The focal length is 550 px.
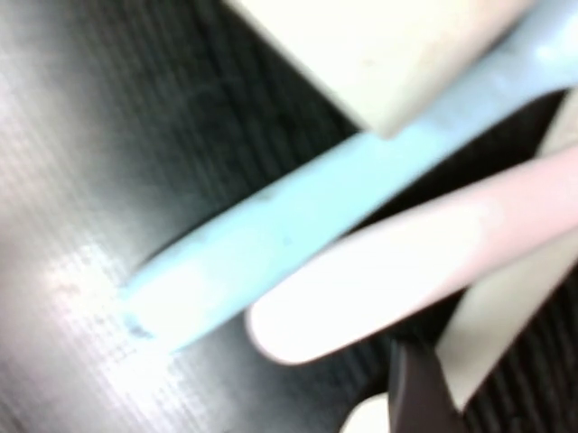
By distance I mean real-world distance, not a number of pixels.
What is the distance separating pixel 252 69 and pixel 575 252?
93 millimetres

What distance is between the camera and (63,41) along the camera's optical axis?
130 millimetres

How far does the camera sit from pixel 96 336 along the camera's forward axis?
6.00 inches

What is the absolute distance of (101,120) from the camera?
13.6 centimetres

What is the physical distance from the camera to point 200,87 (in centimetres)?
13.2

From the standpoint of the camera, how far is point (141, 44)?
0.13 meters

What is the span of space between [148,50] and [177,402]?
0.10 meters

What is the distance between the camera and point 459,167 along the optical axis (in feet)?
0.46

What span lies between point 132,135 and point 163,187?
15 mm

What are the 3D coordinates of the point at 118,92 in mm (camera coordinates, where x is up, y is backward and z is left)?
(33, -133, 41)

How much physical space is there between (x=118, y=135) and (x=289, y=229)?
1.91 inches

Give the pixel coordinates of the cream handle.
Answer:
(493, 315)

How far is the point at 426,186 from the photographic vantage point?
0.14 meters

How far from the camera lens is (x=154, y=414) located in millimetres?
159

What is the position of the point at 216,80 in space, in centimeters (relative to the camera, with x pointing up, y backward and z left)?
(3.5, -13.1, 1.7)
